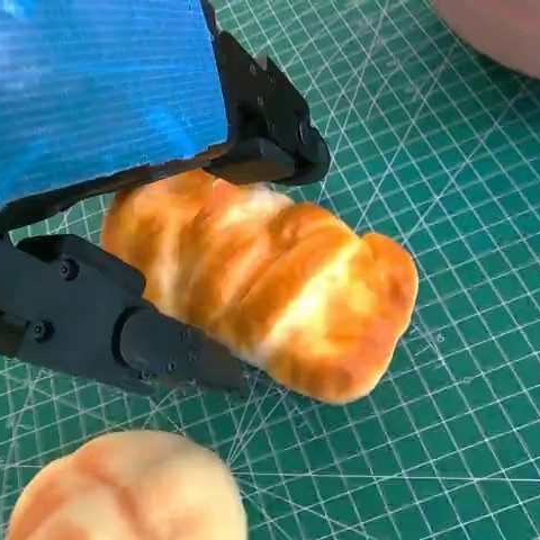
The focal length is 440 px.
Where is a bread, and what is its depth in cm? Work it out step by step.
Pixel: (133, 484)
Endpoints: (28, 485), (235, 485)
Size in pixels = 235 - 28 = 207 px
Actual size ≈ 6.1 cm
Distance = focal length × actual size / size in pixels = 440 × 6.1 / 207 = 13.0 cm
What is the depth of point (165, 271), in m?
0.139
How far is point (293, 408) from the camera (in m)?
0.156
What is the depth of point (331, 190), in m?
0.184
